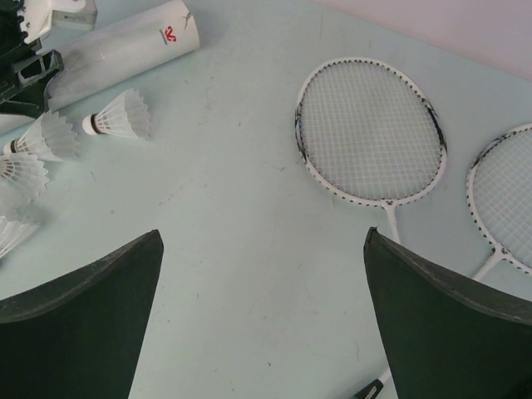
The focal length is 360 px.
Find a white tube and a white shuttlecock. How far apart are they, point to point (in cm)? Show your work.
White tube: pixel (124, 49), depth ≈ 45.1 cm
White shuttlecock: pixel (121, 120), depth ≈ 42.5 cm
Offset in the image plane ≈ 9.7 cm
Depth offset = 45.1 - 42.5 = 2.6 cm
Total distance = √(offset in the image plane² + depth offset²) = √(9.7² + 2.6²) = 10.0 cm
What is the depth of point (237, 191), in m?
0.440
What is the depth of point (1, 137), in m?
0.460
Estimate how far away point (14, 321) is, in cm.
6.3
